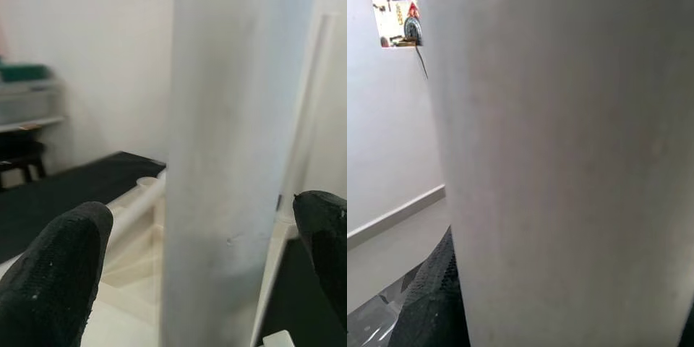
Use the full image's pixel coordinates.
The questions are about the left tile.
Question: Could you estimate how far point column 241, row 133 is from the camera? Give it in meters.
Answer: 0.073 m

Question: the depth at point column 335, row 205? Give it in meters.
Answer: 0.080 m

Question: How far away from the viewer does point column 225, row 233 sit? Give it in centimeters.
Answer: 8.8 cm

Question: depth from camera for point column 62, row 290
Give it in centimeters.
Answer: 6.4 cm

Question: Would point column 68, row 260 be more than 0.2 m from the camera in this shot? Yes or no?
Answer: no

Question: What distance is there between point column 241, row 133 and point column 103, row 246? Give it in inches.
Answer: 2.0 in

